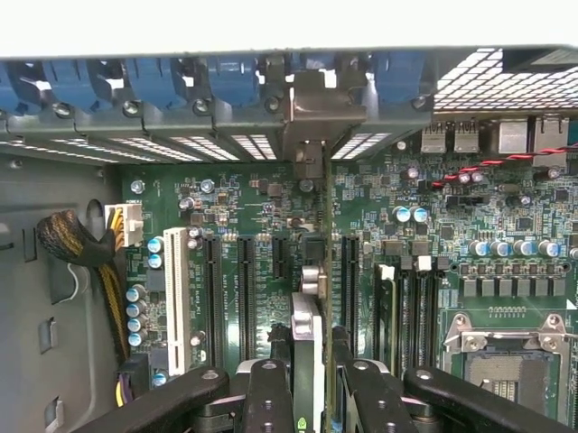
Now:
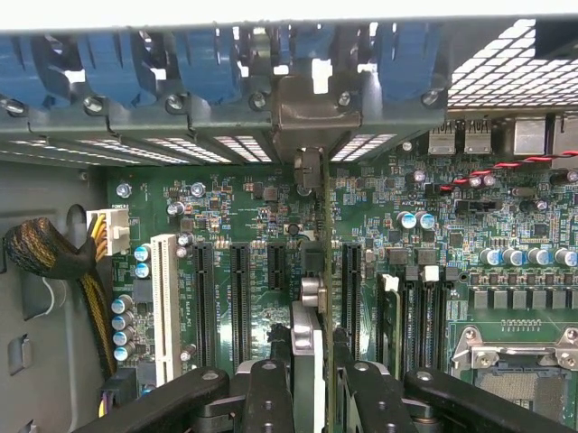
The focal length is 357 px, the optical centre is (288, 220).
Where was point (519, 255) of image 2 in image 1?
[505, 247]
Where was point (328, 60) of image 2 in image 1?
[332, 70]
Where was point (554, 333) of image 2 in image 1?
[537, 319]
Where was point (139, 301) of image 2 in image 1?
[151, 290]
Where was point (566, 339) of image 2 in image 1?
[549, 325]
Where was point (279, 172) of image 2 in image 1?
[283, 170]
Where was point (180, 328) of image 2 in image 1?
[190, 316]
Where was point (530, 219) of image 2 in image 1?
[515, 213]
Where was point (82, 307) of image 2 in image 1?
[99, 295]
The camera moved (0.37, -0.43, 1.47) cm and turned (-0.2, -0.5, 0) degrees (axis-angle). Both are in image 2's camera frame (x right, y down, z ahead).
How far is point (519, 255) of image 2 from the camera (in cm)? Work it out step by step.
Match in image 1: (505, 247)
Lens distortion: small
With the camera's turn undone = (505, 247) rotated by (0.2, 0.5, 0) degrees = (509, 246)
Shift in x = 509 − 519 = -10 px
Pixels from centre = 509 − 288 = 221 px
Depth = (focal length × move right − pixels from centre × move ahead) / shift = (357 × 0.37 − 221 × 1.47) / (-10) = (132.09 − 324.87) / (-10) = -192.78 / (-10) = 19.3 cm
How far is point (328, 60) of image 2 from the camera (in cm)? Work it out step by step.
Match in image 1: (332, 70)
Lens distortion: small
With the camera's turn undone = (332, 70) rotated by (0.2, 0.5, 0) degrees = (335, 68)
Shift in y = 68 − 60 = 8 px, too small to triangulate
Depth ≈ 8.3 cm
